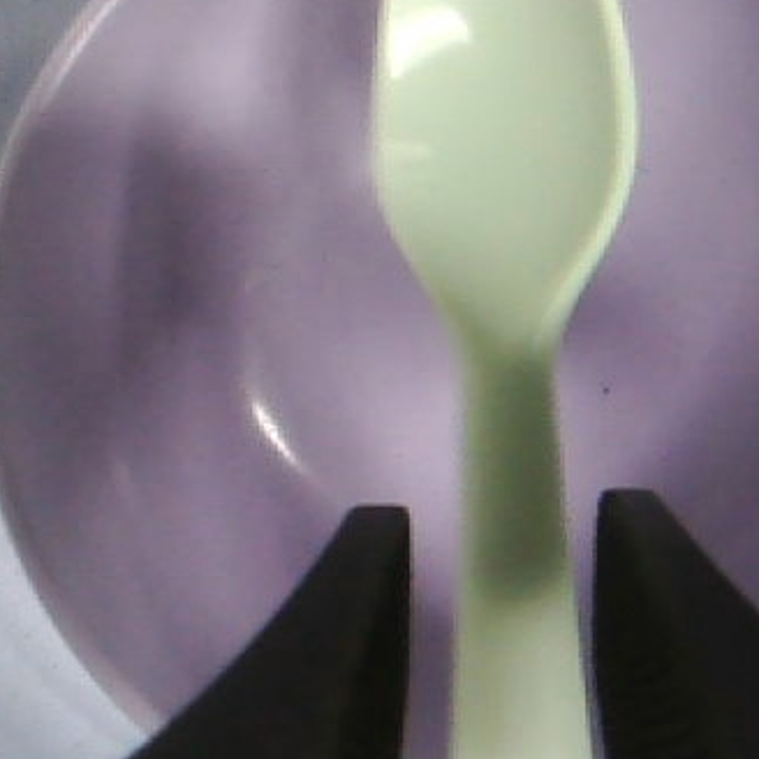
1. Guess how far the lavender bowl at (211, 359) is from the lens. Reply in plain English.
Approximately 18.8 centimetres.
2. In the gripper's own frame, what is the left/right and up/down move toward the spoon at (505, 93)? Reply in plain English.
Shift 0.2 centimetres right and 4.0 centimetres up.
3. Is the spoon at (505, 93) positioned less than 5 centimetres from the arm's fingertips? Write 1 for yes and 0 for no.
0
